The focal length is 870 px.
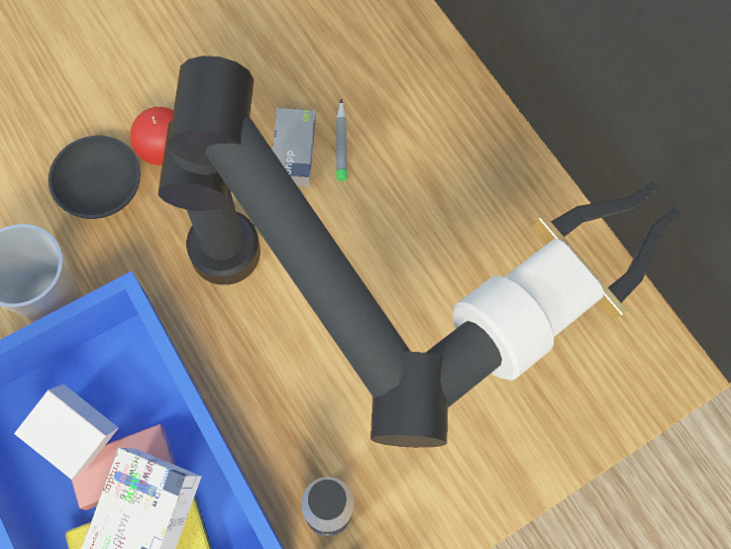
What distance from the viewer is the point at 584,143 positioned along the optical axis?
1101 mm

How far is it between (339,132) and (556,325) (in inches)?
14.75

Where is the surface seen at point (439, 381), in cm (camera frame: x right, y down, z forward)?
(5.1, 7.4, 60.5)

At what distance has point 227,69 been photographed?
59.8 cm

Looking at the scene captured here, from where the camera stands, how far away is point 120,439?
0.788 meters

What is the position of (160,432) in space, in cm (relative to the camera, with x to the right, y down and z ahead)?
(-18.6, 14.3, 79.1)

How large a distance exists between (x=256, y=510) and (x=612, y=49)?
60.9 cm

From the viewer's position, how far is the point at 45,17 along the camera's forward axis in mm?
966

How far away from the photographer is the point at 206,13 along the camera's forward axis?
3.198 feet

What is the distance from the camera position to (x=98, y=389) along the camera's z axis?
2.714 feet

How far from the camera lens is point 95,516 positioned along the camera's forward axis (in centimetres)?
73.2

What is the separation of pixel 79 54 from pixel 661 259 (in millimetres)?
725

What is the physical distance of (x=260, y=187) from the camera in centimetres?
59.5

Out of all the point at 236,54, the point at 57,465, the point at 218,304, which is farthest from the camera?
the point at 236,54

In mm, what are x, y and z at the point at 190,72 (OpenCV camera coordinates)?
(-120, -138, 598)

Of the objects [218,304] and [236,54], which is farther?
[236,54]

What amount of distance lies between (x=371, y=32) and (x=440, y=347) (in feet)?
1.570

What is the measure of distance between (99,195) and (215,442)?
1.002ft

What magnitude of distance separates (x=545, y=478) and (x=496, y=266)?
21.3cm

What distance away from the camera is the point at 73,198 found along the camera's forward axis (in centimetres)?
88.8

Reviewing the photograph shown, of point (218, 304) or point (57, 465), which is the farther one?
point (218, 304)

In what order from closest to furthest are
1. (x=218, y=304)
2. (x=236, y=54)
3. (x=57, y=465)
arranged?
(x=57, y=465) < (x=218, y=304) < (x=236, y=54)
